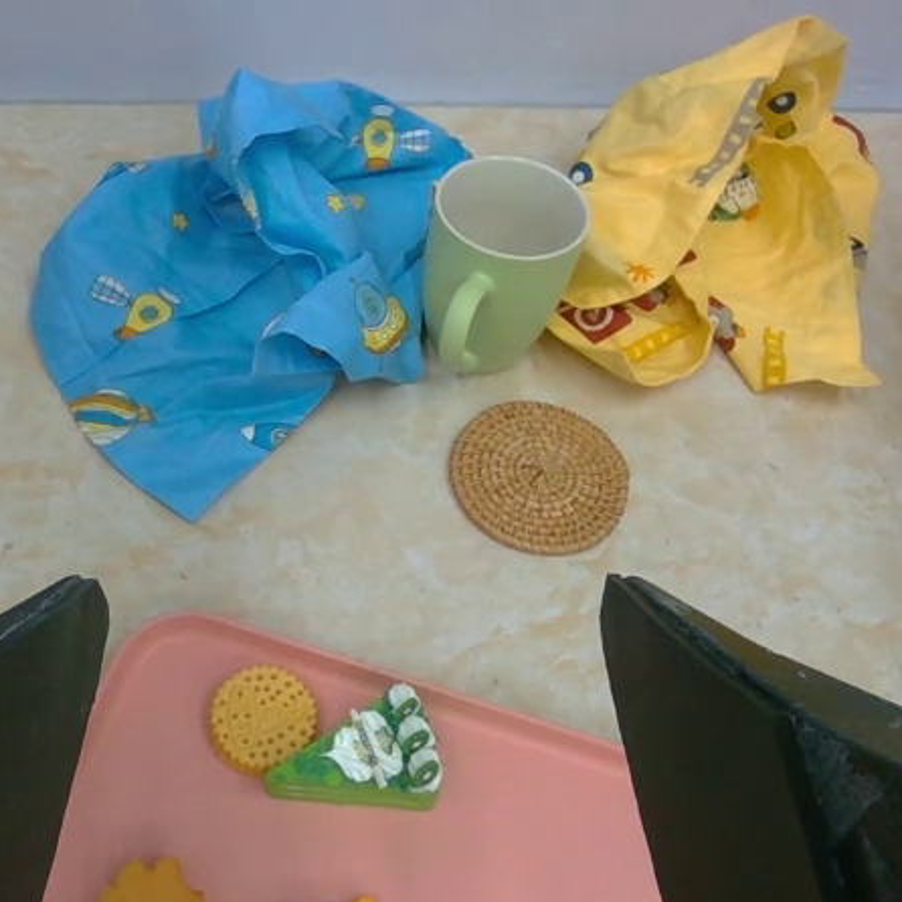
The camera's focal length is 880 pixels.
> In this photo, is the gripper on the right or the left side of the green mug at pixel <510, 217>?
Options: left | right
left
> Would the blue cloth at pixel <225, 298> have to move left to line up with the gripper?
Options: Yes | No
No
